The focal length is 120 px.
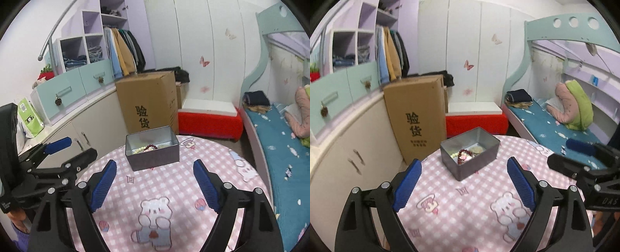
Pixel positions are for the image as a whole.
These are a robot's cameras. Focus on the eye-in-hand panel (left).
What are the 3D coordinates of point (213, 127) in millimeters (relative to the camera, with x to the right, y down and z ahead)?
(646, -26, 1231)

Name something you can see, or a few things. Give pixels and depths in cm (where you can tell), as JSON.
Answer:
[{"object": "green bag", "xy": [30, 118]}, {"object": "open wardrobe", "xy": [124, 52], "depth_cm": 97.8}]

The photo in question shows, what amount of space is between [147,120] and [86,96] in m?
0.566

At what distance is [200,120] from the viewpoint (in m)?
1.240

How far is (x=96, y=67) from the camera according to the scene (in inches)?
32.80

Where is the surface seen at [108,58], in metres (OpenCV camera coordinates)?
(-0.459, -0.698, 0.952)

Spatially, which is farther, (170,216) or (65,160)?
(65,160)

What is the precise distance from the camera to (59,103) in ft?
1.936

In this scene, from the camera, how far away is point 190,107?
4.297 feet

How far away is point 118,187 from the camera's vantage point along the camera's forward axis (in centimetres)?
29.2

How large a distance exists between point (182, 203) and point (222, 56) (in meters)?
1.485

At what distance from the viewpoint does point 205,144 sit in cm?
37.7

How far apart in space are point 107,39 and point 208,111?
4.246 feet

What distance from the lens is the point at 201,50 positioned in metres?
1.098

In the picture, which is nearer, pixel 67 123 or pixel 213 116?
pixel 67 123

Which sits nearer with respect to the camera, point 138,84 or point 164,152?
point 164,152

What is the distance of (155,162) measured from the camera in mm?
325

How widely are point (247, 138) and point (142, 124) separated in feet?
4.454
